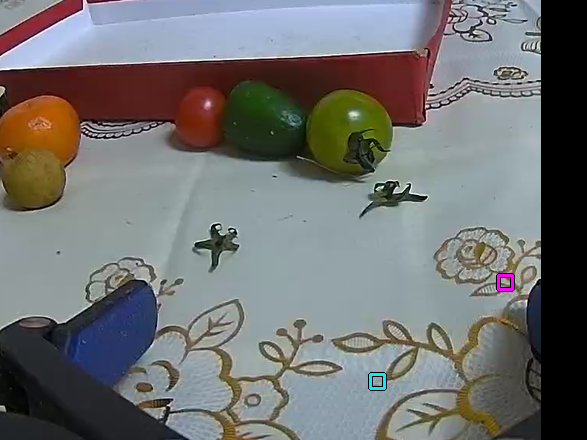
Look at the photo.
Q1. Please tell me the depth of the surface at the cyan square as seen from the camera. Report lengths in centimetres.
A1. 14.7 cm

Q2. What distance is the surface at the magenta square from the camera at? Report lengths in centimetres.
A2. 16.4 cm

